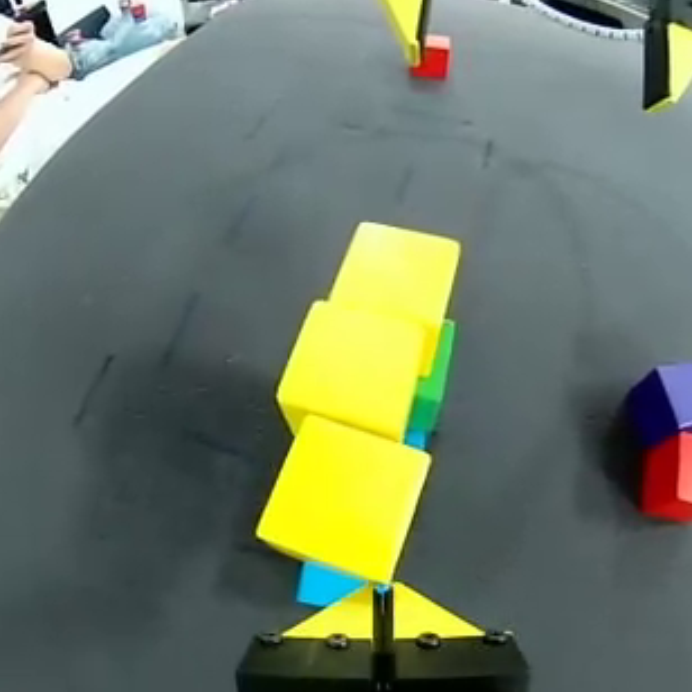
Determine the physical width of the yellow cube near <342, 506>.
3.0 cm
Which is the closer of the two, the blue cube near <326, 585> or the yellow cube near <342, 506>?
The yellow cube
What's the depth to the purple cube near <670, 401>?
17.8 cm
